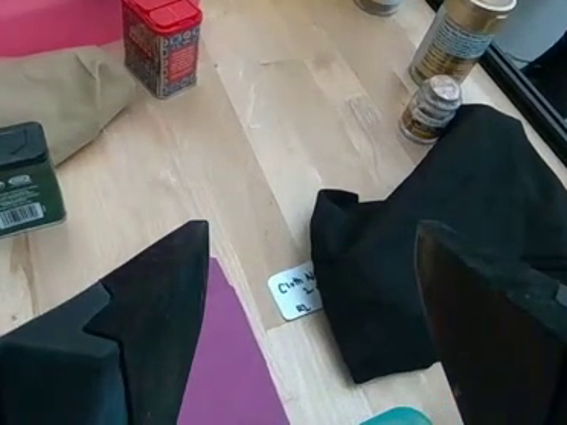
Prompt: Figure out whether the red box seen at (x=162, y=15) lies left or right of the hand. Use a full sentence.
Response: With the gripper as reference, the red box seen at (x=162, y=15) sits to the left.

Prompt: How far to the left or right of where the gripper is pointing is the black cloth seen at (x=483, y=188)? Use a full sentence.
Response: The lateral move that lines the hand up with the black cloth is 6.5 in right.

Prompt: i need the depth for the red box seen at (x=162, y=15)
Use a full sentence.
Response: Relative to the camera, the red box seen at (x=162, y=15) sits at a depth of 15.7 in.

Prompt: Please tell me the depth of the black cloth as seen from the camera. Use a full sentence.
Response: Seen from the camera, the black cloth lies at a depth of 15.8 in.

